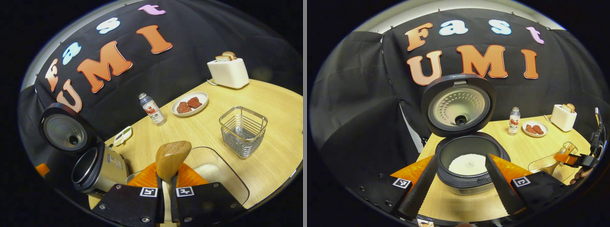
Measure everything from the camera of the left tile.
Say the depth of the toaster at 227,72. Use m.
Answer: ~0.322 m
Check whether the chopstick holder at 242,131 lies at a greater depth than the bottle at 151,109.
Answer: Nope
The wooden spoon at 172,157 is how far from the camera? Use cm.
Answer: ~8.1 cm
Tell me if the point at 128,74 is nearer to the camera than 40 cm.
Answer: Nope
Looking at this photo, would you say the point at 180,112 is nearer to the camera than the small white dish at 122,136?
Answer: Yep
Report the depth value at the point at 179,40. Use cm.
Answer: ~50.5 cm
